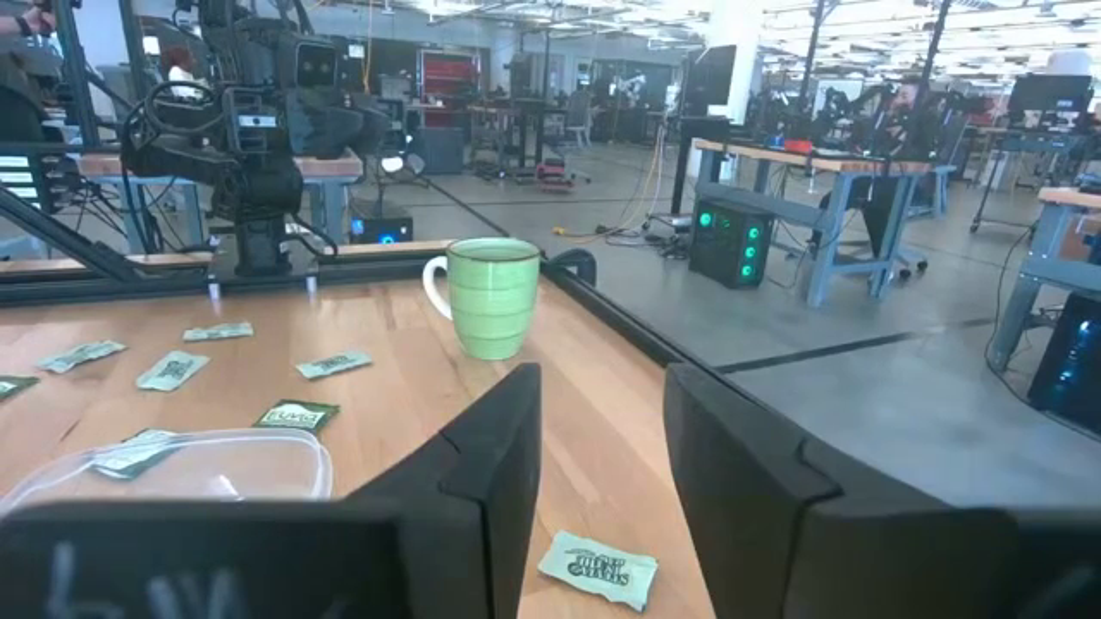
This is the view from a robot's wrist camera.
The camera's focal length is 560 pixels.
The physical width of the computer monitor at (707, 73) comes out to 29.2 cm.
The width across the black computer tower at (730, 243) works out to 49.1 cm.
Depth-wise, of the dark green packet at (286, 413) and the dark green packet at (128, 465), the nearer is the dark green packet at (128, 465).
